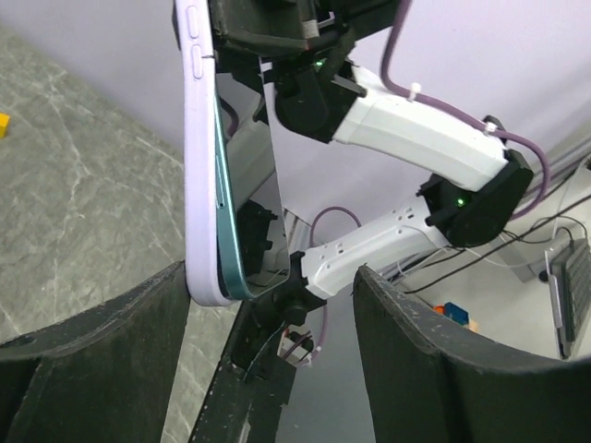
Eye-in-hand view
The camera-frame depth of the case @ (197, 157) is 0.139m.
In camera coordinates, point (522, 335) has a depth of 1.115m.
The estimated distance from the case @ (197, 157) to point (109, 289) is 0.474m.
